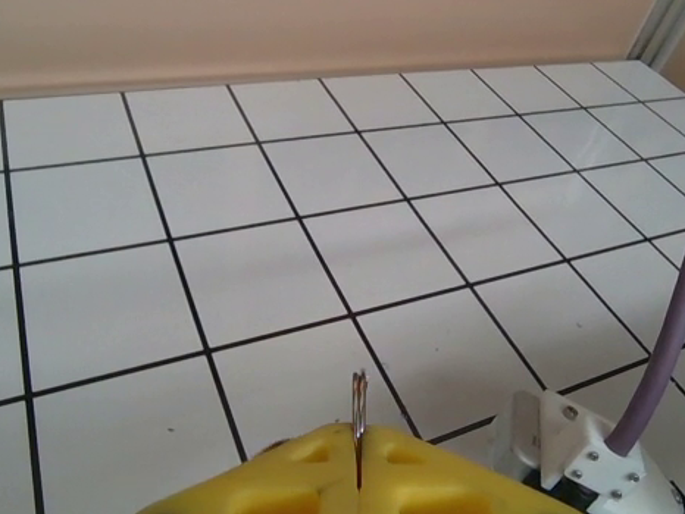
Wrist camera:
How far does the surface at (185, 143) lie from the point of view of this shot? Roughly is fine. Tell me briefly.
Roughly 499 mm from the viewpoint.
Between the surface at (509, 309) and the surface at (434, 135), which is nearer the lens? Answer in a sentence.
The surface at (509, 309) sits closer.
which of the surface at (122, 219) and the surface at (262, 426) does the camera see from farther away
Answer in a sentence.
The surface at (122, 219), it's more distant.
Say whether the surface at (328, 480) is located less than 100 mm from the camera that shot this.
yes
